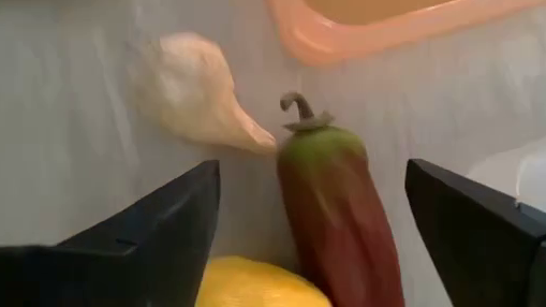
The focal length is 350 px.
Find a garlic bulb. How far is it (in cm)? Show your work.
Position in the image: (192, 93)
Endpoints: (165, 127), (234, 84)
Size in pixels = sqrt((234 - 165)**2 + (127 - 84)**2) = 81 px
Actual size ~ 3.3 cm
Depth = focal length * actual size / size in pixels = 350 * 3.3 / 81 = 14.3 cm
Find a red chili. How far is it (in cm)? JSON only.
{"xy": [336, 201], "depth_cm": 14.5}
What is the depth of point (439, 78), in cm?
18.9
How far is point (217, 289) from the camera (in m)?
0.122
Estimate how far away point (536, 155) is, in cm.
19.1
